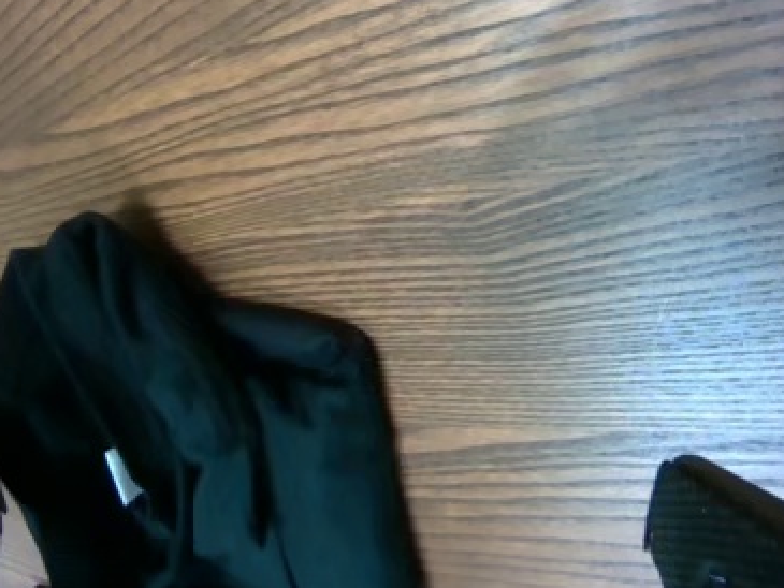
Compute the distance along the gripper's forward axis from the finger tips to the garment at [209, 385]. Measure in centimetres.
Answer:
15.6 centimeters along the approach axis.
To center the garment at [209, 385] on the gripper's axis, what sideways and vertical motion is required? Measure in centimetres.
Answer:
The gripper should go 4.7 centimeters to the left and 9.9 centimeters down.
